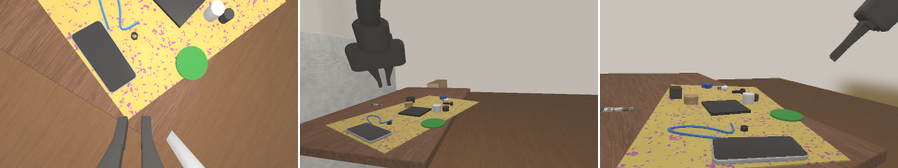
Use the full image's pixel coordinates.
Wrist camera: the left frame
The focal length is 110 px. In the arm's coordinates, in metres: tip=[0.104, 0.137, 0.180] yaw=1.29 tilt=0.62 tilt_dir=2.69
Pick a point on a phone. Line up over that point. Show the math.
Phone: at (104, 56)
Going straight down, the gripper lands at: (132, 98)
Error right in the picture ≈ -0.062 m
Error up in the picture ≈ 0.098 m
Picture right, in the arm's axes = (cos(yaw), sin(yaw)) = (cos(1.29), sin(1.29)) = (0.277, 0.961)
Picture up, in the arm's axes = (-sin(yaw), cos(yaw)) = (-0.961, 0.277)
Move = error right × picture right + error up × picture up = -0.062 × (0.277, 0.961) + 0.098 × (-0.961, 0.277) = (-0.111, -0.032) m
Goal = tip + move = (0.104, 0.137) + (-0.111, -0.032) = (-0.007, 0.105) m
Length of the move = √((-0.111)² + (-0.032)²) = 0.116 m
Lined up before the move (within 0.02 m)? 0.116 ≥ 0.02, so no
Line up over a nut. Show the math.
Nut: at (135, 33)
Going straight down, the gripper lands at: (132, 98)
Error right in the picture ≈ 0.006 m
Error up in the picture ≈ 0.155 m
Picture right, in the arm's axes = (cos(yaw), sin(yaw)) = (cos(1.29), sin(1.29)) = (0.277, 0.961)
Picture up, in the arm's axes = (-sin(yaw), cos(yaw)) = (-0.961, 0.277)
Move = error right × picture right + error up × picture up = 0.006 × (0.277, 0.961) + 0.155 × (-0.961, 0.277) = (-0.147, 0.049) m
Goal = tip + move = (0.104, 0.137) + (-0.147, 0.049) = (-0.043, 0.186) m
Length of the move = √((-0.147)² + 0.049²) = 0.155 m
Lined up before the move (within 0.02 m)? 0.155 ≥ 0.02, so no
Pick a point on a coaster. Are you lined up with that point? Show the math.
Coaster: at (191, 63)
Going straight down, the gripper lands at: (132, 98)
Error right in the picture ≈ 0.153 m
Error up in the picture ≈ 0.089 m
Picture right, in the arm's axes = (cos(yaw), sin(yaw)) = (cos(1.29), sin(1.29)) = (0.277, 0.961)
Picture up, in the arm's axes = (-sin(yaw), cos(yaw)) = (-0.961, 0.277)
Move = error right × picture right + error up × picture up = 0.153 × (0.277, 0.961) + 0.089 × (-0.961, 0.277) = (-0.043, 0.172) m
Goal = tip + move = (0.104, 0.137) + (-0.043, 0.172) = (0.061, 0.309) m
Length of the move = √((-0.043)² + 0.172²) = 0.177 m
Lined up (within 0.02 m)? 0.177 ≥ 0.02, so no
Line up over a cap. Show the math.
Cap: at (227, 16)
Going straight down, the gripper lands at: (132, 98)
Error right in the picture ≈ 0.243 m
Error up in the picture ≈ 0.211 m
Picture right, in the arm's axes = (cos(yaw), sin(yaw)) = (cos(1.29), sin(1.29)) = (0.277, 0.961)
Picture up, in the arm's axes = (-sin(yaw), cos(yaw)) = (-0.961, 0.277)
Move = error right × picture right + error up × picture up = 0.243 × (0.277, 0.961) + 0.211 × (-0.961, 0.277) = (-0.135, 0.292) m
Goal = tip + move = (0.104, 0.137) + (-0.135, 0.292) = (-0.031, 0.429) m
Length of the move = √((-0.135)² + 0.292²) = 0.322 m
Lined up before the move (within 0.02 m)? 0.322 ≥ 0.02, so no
